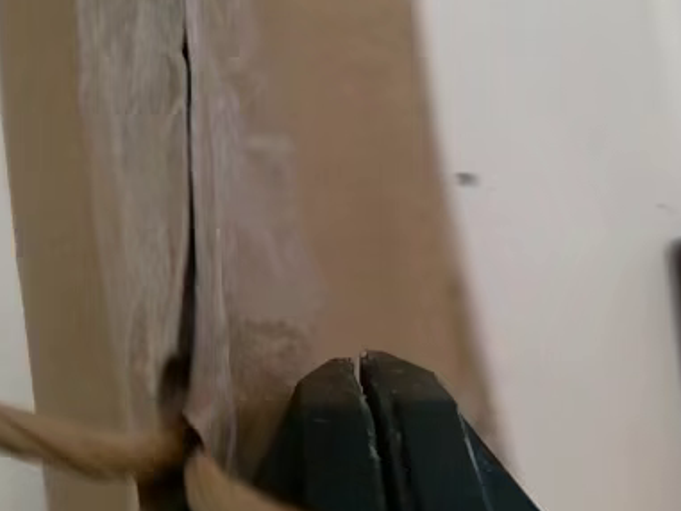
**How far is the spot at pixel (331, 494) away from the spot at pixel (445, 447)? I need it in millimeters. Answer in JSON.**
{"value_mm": 12}

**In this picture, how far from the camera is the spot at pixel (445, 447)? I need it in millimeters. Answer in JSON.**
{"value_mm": 67}

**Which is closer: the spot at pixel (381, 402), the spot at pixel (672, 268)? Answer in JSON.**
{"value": "spot at pixel (381, 402)"}

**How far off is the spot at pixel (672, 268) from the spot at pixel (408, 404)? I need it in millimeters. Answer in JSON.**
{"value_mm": 311}

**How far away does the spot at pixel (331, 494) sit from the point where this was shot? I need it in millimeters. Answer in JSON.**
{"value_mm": 62}

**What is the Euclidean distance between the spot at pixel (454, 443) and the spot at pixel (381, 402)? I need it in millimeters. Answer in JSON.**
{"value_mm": 8}

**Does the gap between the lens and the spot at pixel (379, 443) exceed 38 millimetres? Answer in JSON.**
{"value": true}

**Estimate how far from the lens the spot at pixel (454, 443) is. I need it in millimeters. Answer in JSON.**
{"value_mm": 68}

